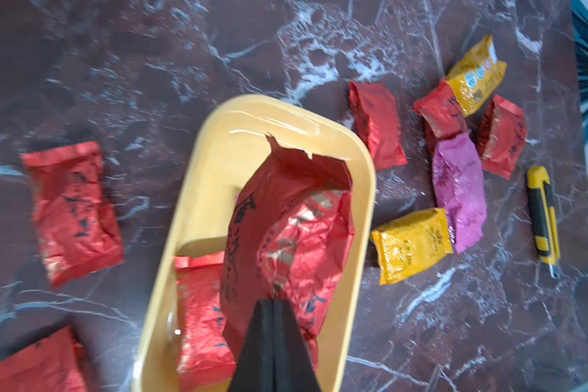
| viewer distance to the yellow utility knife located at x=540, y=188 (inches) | 16 |
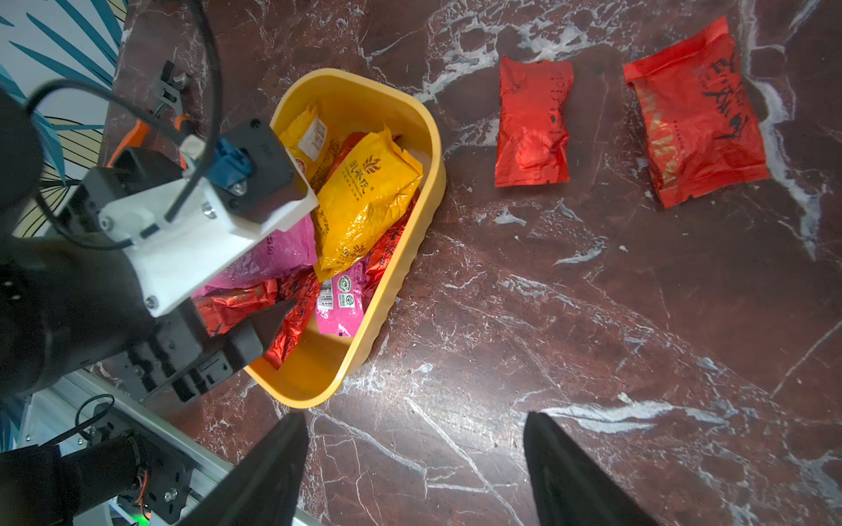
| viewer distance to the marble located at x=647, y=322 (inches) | 8 |
